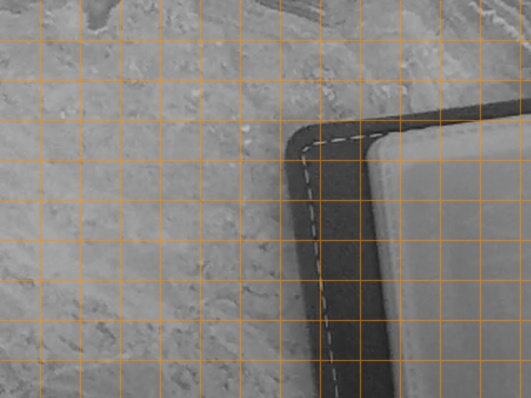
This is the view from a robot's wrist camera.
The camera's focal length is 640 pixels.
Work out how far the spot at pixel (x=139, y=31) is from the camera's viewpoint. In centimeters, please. 11.5
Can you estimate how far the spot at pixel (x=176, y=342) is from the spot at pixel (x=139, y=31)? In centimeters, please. 5.6
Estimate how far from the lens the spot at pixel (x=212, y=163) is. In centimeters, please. 11.2
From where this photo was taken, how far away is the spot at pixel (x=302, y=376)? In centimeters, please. 10.9
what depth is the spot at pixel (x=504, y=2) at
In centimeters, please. 11.5
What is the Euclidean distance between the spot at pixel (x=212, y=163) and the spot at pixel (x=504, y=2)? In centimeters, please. 5.7
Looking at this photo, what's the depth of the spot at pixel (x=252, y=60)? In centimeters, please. 11.4
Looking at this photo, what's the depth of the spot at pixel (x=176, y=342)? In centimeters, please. 10.9
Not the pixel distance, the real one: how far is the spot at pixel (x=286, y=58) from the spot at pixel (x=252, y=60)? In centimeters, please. 0.6
